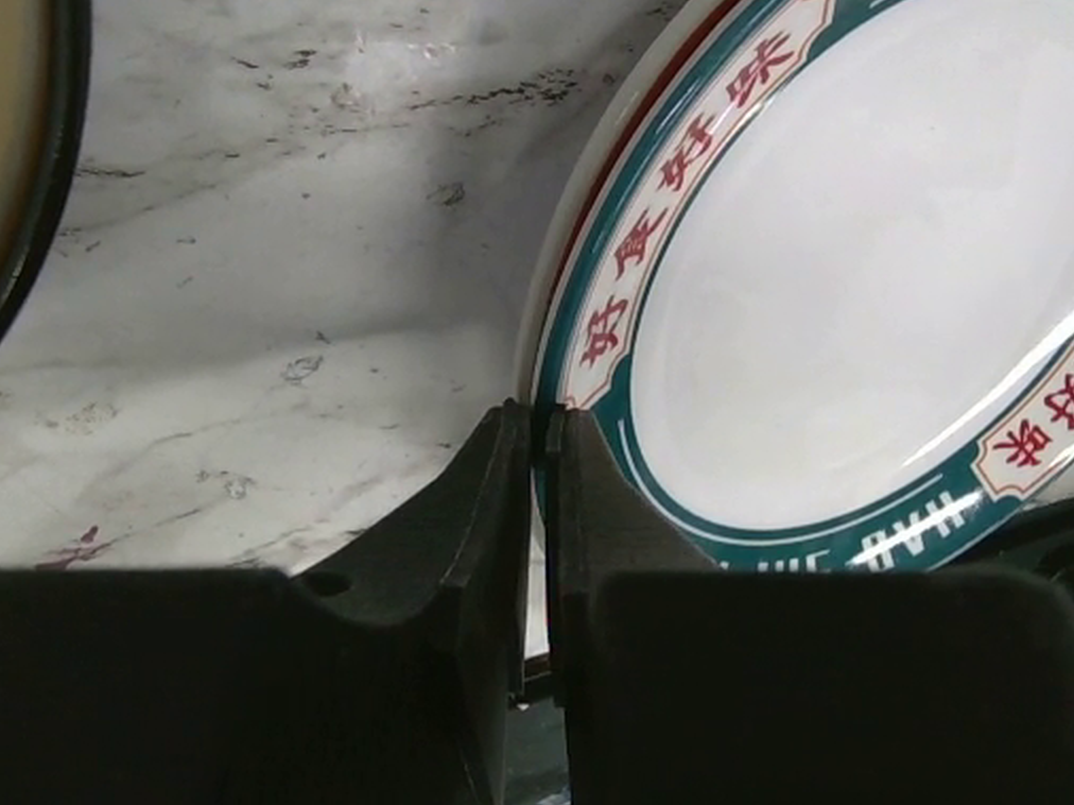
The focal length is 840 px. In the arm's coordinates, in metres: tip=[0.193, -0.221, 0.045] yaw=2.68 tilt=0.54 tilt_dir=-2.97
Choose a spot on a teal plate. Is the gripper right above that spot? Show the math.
Teal plate: at (920, 215)
Going straight down, the gripper lands at: (476, 331)
Error right in the image ≈ 0.106 m
Error up in the image ≈ 0.012 m
Image right, in the arm's axes = (cos(yaw), sin(yaw)) = (cos(2.68), sin(2.68)) = (-0.895, 0.445)
Image up, in the arm's axes = (-sin(yaw), cos(yaw)) = (-0.445, -0.895)
Move = error right × image right + error up × image up = 0.106 × (-0.895, 0.445) + 0.012 × (-0.445, -0.895) = (-0.100, 0.036) m
Target = tip + move = (0.193, -0.221) + (-0.100, 0.036) = (0.093, -0.185) m
Length of the move = √((-0.100)² + 0.036²) = 0.106 m
Lined up (within 0.02 m)? 0.106 ≥ 0.02, so no
